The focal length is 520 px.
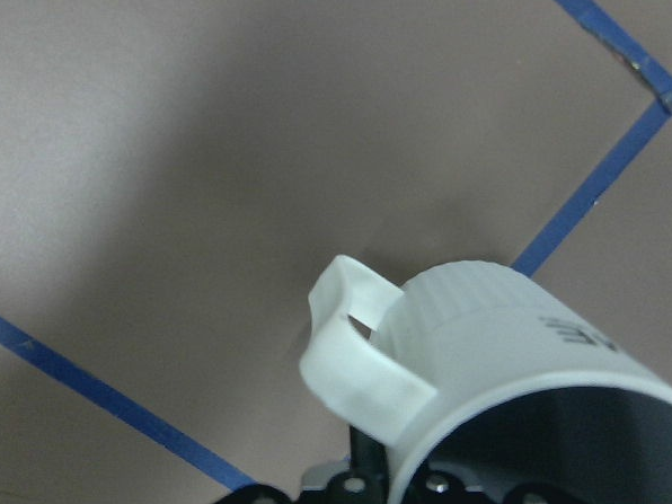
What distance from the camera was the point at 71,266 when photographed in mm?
203

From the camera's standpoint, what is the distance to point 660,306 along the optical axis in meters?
0.223

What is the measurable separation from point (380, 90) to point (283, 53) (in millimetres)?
39

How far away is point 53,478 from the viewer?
0.219 m

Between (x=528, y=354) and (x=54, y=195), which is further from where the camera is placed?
(x=54, y=195)

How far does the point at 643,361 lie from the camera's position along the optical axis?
227 millimetres

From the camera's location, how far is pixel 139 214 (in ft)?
0.660

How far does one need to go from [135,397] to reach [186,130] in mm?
110

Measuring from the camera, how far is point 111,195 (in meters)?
0.199

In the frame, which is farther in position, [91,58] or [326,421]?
[326,421]

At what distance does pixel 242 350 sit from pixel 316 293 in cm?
4.6

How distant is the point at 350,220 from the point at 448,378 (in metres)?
0.100

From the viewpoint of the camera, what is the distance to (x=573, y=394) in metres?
0.163

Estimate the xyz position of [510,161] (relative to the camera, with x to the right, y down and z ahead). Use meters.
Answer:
(0.069, -0.036, 0.207)

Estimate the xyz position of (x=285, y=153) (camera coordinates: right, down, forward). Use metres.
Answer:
(-0.019, -0.038, 0.200)

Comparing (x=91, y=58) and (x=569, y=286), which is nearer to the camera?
(x=91, y=58)

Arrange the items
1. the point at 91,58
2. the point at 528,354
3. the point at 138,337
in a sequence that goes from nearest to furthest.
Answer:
the point at 528,354 → the point at 91,58 → the point at 138,337

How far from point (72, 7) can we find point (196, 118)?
57 mm

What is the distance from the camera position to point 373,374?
0.400ft

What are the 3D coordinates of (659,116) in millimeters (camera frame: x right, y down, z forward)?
(129, -54, 207)

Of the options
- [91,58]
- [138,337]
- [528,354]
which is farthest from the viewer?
[138,337]

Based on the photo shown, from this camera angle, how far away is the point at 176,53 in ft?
0.628

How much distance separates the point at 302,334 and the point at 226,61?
0.359 feet
